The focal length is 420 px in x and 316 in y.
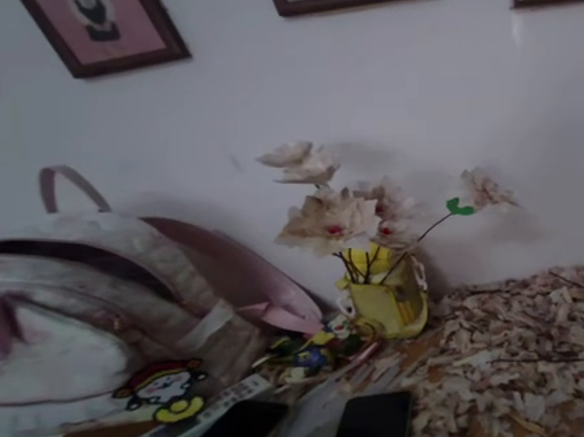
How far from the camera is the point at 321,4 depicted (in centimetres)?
53.2

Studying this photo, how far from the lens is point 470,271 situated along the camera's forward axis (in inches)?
25.20

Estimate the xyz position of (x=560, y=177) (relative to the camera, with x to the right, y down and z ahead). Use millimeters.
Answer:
(359, -73, 518)

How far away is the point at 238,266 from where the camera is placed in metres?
0.759

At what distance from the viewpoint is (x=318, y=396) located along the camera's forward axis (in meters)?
0.555

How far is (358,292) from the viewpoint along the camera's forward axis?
23.81 inches

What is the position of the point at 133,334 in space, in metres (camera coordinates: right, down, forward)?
(-0.140, 0.155, 0.565)

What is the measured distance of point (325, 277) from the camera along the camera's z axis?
2.506ft

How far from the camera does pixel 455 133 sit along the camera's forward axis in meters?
0.567

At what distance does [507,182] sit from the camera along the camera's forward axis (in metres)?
0.559

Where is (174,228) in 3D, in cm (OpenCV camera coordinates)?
(-15.3, 1.6, 77.2)

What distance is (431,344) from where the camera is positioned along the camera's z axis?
0.565m
